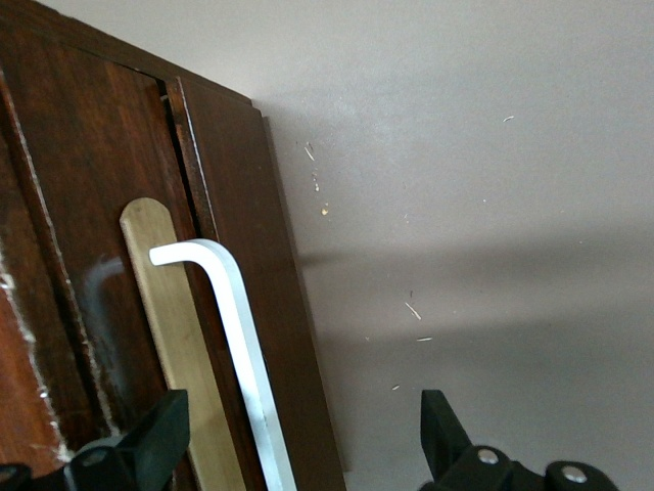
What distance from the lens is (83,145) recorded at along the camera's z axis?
0.454 ft

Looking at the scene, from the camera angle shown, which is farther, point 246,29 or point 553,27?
point 246,29

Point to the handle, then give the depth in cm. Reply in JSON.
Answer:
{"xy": [240, 338], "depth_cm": 15.9}

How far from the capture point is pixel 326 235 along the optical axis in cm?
30.2

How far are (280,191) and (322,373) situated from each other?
0.494 feet

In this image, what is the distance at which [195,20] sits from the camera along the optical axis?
0.972 ft

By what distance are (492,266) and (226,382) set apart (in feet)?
0.64

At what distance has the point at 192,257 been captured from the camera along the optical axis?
158mm

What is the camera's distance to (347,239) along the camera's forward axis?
29.9cm

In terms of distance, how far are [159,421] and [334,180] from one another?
20.6cm

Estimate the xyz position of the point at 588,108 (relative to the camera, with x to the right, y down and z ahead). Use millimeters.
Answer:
(163, -89, 247)

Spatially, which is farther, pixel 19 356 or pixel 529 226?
pixel 529 226

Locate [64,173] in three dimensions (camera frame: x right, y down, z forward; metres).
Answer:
(-0.087, -0.025, 0.129)

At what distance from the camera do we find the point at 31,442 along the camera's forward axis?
0.397 feet

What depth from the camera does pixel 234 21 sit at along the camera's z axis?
0.29 metres

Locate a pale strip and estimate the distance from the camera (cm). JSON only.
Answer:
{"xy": [174, 338], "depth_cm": 16.1}

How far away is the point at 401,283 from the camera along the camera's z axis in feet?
0.97

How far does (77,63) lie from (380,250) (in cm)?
21.1

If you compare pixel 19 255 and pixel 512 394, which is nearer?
pixel 19 255
